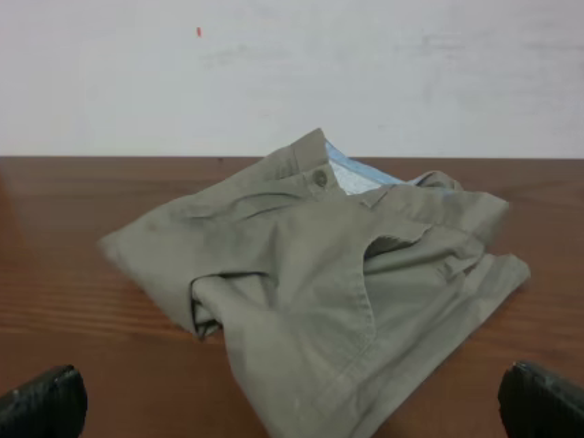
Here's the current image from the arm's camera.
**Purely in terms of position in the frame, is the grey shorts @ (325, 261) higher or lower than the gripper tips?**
higher

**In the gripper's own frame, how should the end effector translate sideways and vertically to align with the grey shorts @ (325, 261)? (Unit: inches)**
0.9 inches to the right and 3.5 inches down

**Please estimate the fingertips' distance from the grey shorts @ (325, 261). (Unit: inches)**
9.0 inches

